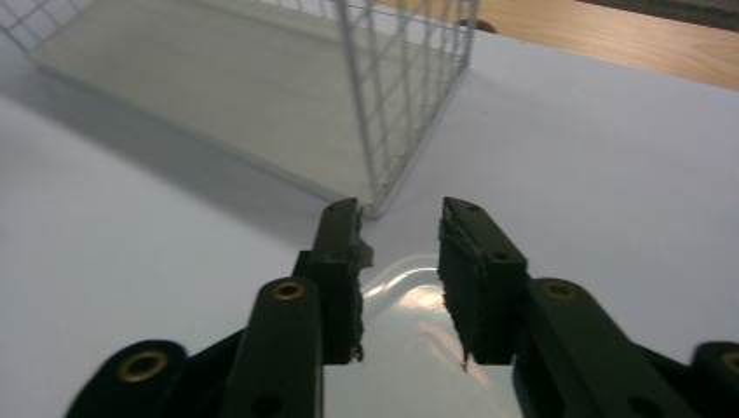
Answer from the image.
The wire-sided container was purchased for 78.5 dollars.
Query: Guess how far the spot at (410, 347) is from the lens. In centimeters, please. Leave out the unit.
Result: 21.6
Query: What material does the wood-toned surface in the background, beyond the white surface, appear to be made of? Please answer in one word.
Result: Wood
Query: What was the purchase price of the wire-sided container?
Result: 78.5 dollars
Query: Please compare the point at (464, 286) and the point at (558, 67) and say which is nearer to the camera.
Result: point at (464, 286)
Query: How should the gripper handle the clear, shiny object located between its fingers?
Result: It should grasp the object gently by its rim to avoid bending or cracking it.
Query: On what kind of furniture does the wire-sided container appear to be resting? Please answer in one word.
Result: Table
